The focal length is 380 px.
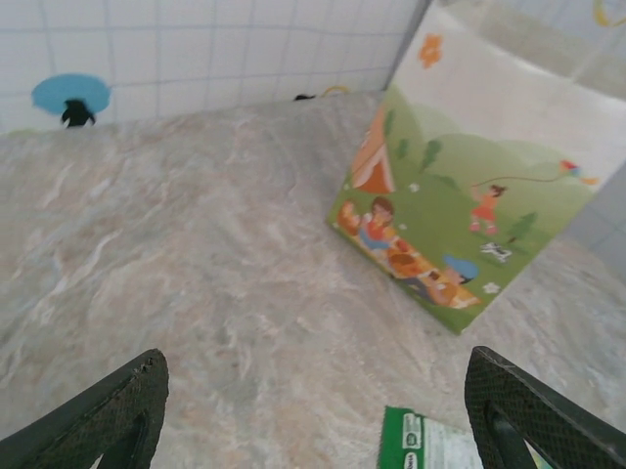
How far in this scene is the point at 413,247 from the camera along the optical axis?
395mm

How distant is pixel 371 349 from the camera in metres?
0.381

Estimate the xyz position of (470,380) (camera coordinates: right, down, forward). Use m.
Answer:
(0.038, 0.035, 0.092)

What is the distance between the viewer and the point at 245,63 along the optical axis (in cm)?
61.2

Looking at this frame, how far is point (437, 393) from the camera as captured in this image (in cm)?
36.6

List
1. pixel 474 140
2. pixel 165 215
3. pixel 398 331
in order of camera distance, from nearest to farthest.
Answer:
pixel 474 140, pixel 398 331, pixel 165 215

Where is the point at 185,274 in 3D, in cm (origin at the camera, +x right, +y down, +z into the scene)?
(-12.7, 3.8, 38.6)

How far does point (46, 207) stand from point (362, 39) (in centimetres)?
60.6

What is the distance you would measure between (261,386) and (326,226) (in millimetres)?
220

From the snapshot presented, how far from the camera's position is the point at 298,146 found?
59.3cm

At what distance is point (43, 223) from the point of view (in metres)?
0.383

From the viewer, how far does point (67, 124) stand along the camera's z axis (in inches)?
20.17

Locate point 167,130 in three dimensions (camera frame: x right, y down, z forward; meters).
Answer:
(-0.203, -0.149, 0.538)

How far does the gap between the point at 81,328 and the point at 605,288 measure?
25.92 inches

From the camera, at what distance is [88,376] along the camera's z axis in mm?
299

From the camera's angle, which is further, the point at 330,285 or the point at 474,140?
the point at 330,285

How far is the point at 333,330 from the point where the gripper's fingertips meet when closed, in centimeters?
29.6

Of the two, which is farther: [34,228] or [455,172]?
[34,228]

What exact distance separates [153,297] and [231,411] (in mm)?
129

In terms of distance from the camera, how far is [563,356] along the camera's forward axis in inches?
17.27

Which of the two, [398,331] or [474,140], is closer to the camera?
[474,140]

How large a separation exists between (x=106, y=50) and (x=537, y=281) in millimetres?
641

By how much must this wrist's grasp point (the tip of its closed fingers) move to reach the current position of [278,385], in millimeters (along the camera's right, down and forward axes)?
(-31, 97, 238)

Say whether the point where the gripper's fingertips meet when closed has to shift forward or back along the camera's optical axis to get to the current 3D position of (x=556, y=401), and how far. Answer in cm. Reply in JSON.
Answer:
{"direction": "back", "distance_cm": 3.0}

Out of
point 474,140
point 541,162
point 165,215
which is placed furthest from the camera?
point 165,215

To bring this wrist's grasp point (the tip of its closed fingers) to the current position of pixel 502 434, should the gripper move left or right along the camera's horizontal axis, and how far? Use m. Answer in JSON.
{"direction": "right", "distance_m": 0.039}

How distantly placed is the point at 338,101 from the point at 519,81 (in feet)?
1.635
